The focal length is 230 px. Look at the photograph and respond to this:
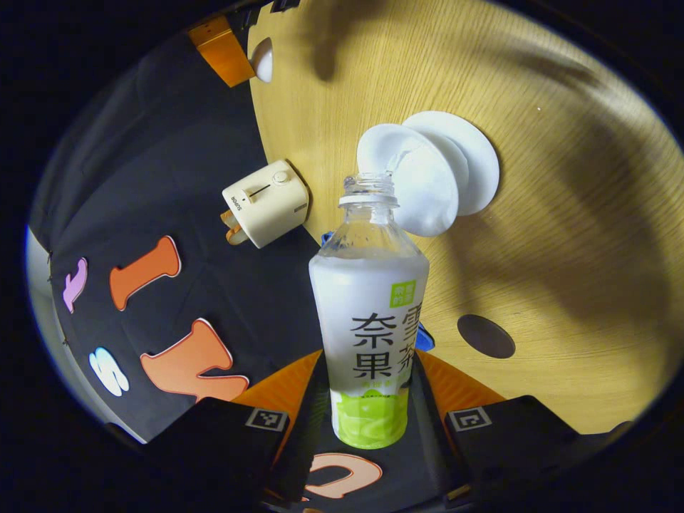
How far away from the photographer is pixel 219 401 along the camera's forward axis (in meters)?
0.068

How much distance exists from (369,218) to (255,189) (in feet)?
1.069

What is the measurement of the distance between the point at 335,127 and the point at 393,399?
0.871ft

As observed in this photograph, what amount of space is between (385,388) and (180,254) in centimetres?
65.3

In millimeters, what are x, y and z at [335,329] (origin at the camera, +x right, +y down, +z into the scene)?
(-4, 37, 96)

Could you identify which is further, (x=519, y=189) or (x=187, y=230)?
(x=187, y=230)

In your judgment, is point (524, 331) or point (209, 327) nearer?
point (524, 331)

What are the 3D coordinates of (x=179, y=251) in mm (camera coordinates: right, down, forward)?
(-466, -17, 531)

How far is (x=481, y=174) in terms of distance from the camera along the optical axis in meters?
0.094

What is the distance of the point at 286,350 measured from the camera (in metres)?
0.457

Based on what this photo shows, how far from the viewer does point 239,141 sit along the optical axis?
530mm

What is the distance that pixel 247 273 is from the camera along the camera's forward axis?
0.550 metres

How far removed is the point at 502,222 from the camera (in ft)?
0.386

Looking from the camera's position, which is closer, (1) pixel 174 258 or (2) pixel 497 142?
(2) pixel 497 142

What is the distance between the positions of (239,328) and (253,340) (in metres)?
0.048

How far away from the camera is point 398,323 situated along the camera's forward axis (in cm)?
9.0

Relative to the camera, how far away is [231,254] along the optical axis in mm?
576
